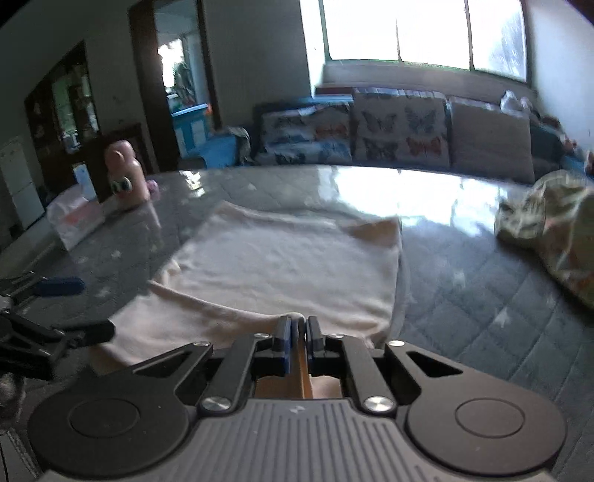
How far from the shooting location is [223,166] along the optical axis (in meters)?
1.56

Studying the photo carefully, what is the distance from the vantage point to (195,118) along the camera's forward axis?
316.3cm

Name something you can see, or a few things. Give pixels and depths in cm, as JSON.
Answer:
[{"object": "cream garment", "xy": [282, 260], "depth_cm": 33.6}]

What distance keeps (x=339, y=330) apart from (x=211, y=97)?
2.35 meters

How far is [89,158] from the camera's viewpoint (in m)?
2.42

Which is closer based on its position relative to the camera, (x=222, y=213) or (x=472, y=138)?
(x=222, y=213)

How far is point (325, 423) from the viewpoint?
50 millimetres

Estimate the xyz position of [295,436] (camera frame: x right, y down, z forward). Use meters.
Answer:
(0.000, 0.035, 0.046)

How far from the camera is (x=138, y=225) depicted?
1.532ft

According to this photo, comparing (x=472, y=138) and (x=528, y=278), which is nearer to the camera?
(x=528, y=278)

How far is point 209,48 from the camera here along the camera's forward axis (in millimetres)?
1680

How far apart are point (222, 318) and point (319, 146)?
1.58 metres

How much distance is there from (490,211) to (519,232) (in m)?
0.10

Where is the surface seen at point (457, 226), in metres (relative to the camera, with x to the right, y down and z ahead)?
(0.236, -0.045, 0.357)

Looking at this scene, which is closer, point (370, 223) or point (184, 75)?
point (370, 223)

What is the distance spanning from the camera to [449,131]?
4.718 feet

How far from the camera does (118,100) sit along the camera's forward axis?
211.0cm

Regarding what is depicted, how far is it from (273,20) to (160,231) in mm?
1984
